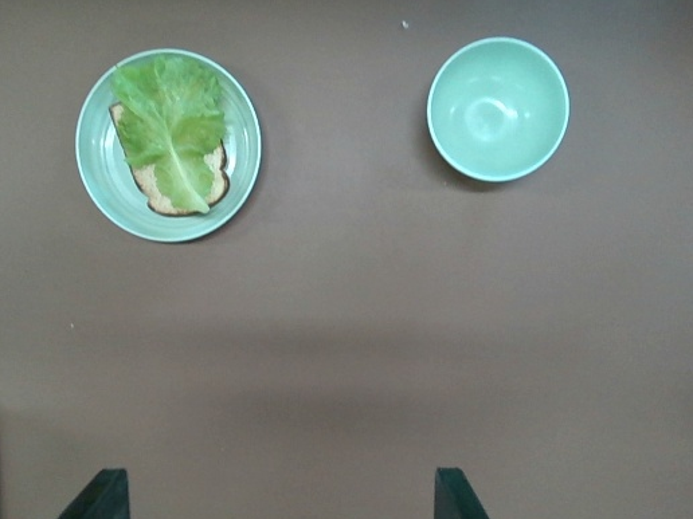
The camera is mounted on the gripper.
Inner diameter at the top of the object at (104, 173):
185 mm
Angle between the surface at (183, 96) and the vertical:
75 deg
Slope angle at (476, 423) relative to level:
0 deg
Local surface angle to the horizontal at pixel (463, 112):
14 deg
